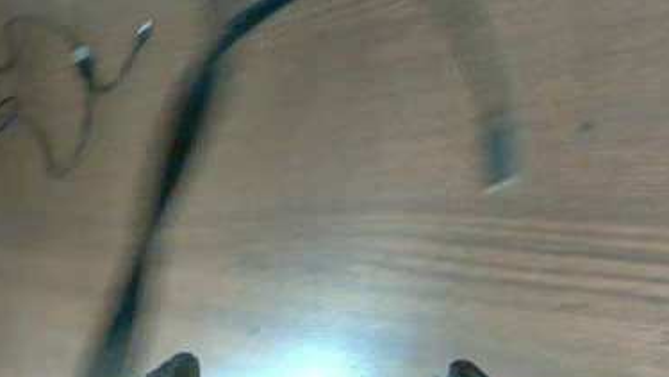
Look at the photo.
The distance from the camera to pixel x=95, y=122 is 597 mm.
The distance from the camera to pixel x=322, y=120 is 409 mm.
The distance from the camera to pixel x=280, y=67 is 432 mm.
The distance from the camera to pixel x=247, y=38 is 453 mm.
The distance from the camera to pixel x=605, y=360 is 299 mm.
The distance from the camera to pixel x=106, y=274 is 592 mm.
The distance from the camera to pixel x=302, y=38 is 417 mm.
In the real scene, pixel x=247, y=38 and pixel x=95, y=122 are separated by 236 mm, point to point.
